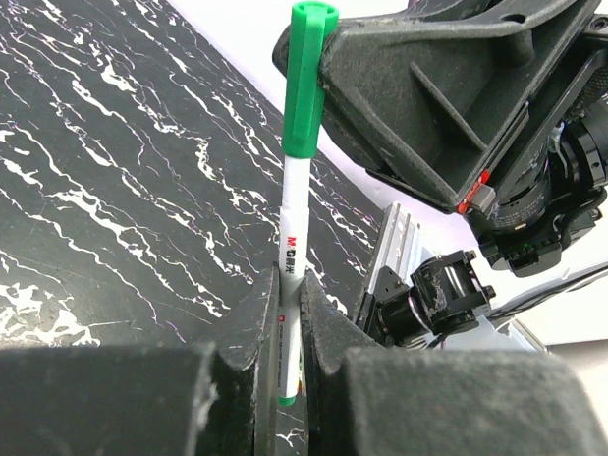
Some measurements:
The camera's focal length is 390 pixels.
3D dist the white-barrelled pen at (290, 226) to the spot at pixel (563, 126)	179 mm.
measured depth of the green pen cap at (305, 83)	105 mm.
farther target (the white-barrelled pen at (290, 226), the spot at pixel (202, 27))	The spot at pixel (202, 27).
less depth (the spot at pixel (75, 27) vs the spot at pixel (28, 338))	The spot at pixel (28, 338).
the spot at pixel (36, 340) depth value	264 mm.
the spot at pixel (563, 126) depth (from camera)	214 mm.
